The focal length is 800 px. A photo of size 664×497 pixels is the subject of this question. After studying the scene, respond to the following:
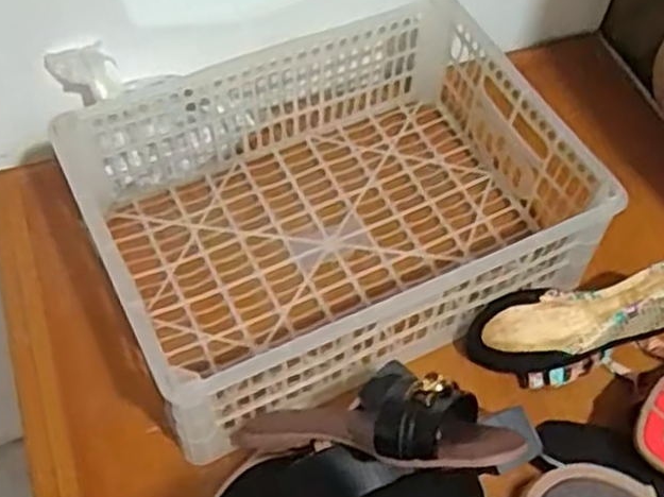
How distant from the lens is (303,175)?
892mm

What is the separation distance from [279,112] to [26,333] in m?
0.355

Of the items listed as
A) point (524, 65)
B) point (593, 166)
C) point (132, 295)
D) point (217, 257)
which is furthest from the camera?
point (524, 65)

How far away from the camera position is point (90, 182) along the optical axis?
2.690ft

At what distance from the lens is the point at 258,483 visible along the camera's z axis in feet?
2.183

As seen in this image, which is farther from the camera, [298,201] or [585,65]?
[585,65]

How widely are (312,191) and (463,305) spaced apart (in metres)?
0.228

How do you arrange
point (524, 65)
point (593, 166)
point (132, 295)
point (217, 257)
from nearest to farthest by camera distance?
point (132, 295) → point (593, 166) → point (217, 257) → point (524, 65)

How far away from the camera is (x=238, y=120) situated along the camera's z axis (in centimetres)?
87.6

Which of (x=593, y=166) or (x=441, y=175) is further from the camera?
(x=441, y=175)

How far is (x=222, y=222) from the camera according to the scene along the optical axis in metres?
0.849

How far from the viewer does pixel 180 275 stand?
2.670 ft

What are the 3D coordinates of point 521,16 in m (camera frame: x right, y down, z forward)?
(0.230, -0.282, 0.973)

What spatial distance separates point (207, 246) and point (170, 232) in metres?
0.042

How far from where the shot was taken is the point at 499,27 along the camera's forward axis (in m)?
0.977

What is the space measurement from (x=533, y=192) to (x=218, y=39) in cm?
37.8

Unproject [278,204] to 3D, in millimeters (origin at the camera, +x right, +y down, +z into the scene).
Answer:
(-58, -48, 875)

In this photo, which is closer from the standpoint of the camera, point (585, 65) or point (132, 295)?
point (132, 295)

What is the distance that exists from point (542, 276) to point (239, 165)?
0.348 meters

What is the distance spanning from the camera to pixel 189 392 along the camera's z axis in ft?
1.970

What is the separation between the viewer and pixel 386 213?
863 mm

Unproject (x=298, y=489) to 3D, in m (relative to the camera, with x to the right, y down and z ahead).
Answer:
(-0.028, 0.198, 0.661)

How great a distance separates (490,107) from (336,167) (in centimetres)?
18.0
